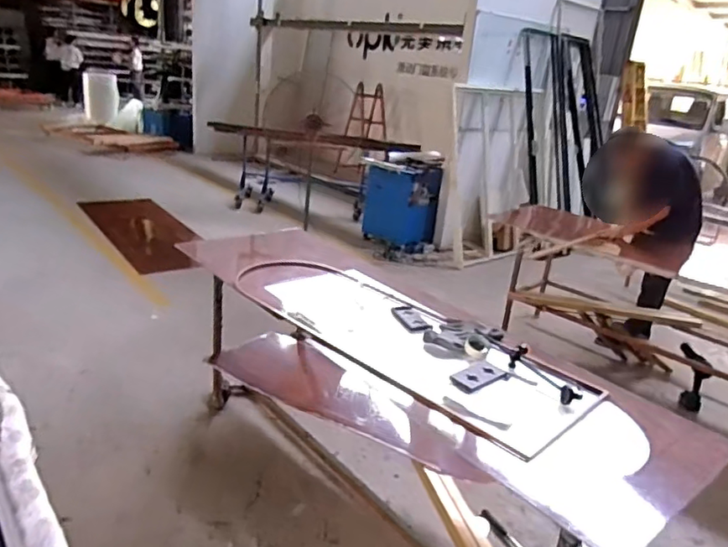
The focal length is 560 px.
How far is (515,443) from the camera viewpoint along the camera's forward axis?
1465mm

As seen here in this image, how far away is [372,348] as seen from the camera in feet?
6.237

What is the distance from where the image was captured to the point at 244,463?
2467 millimetres

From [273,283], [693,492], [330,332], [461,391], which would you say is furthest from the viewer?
[273,283]

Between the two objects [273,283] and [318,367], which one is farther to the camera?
[318,367]

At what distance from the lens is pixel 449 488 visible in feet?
6.175

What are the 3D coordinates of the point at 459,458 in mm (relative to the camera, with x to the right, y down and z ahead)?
(421, 817, 2488)

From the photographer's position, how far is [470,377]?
171.7 centimetres

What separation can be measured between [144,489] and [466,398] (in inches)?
54.99

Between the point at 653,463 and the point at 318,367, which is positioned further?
the point at 318,367

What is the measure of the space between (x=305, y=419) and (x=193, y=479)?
567 millimetres

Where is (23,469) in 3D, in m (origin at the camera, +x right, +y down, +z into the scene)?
(-0.732, 0.421, 1.209)

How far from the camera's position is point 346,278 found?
2.387 metres

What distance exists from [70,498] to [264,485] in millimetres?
725

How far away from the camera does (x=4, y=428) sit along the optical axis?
133.1 cm

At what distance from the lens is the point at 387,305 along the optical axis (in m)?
2.195

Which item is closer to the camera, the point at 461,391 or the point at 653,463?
the point at 653,463

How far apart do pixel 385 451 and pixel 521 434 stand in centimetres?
125.4

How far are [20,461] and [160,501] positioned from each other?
3.485ft

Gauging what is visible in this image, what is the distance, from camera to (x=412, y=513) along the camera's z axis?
236.7cm

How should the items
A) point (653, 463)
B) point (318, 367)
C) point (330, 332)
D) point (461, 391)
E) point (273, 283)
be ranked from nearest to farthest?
point (653, 463) < point (461, 391) < point (330, 332) < point (273, 283) < point (318, 367)

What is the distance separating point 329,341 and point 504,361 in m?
0.593

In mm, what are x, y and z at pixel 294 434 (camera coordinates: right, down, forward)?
(-284, 662, 2309)
